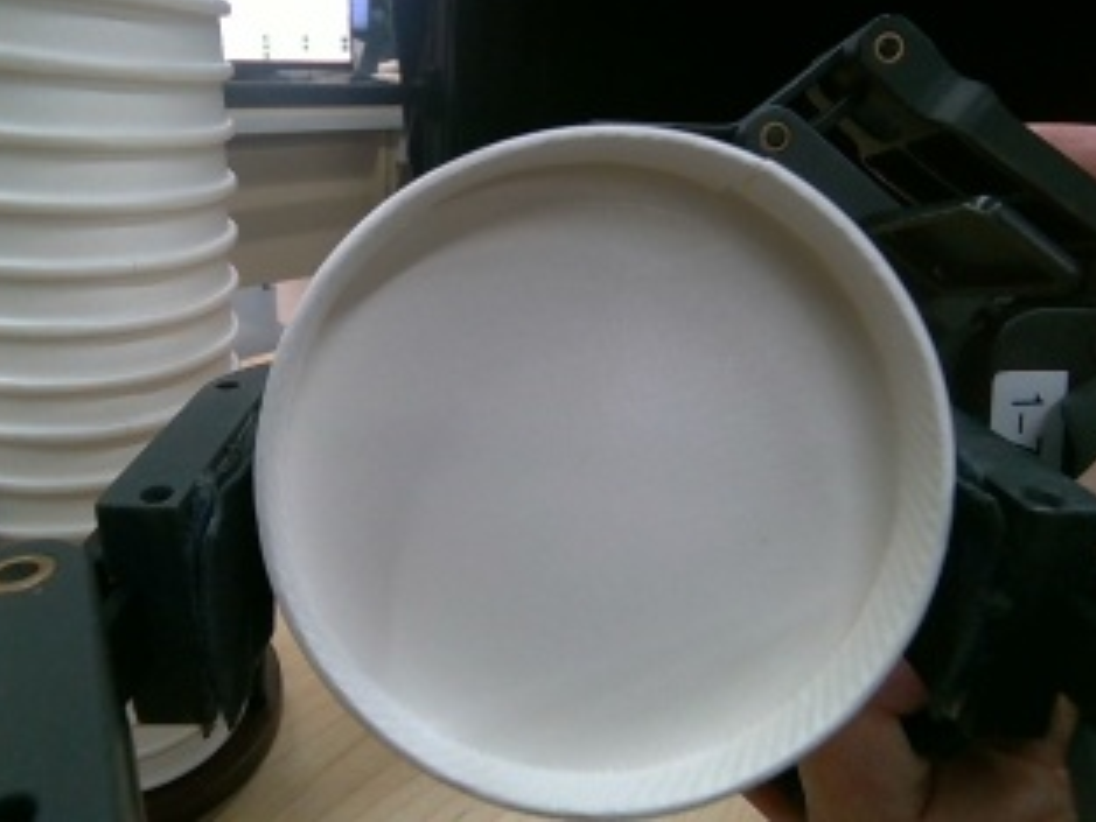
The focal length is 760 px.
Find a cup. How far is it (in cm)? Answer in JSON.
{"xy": [611, 473], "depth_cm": 8.4}
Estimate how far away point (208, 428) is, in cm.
8.7
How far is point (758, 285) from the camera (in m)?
0.083
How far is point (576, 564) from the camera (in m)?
0.084
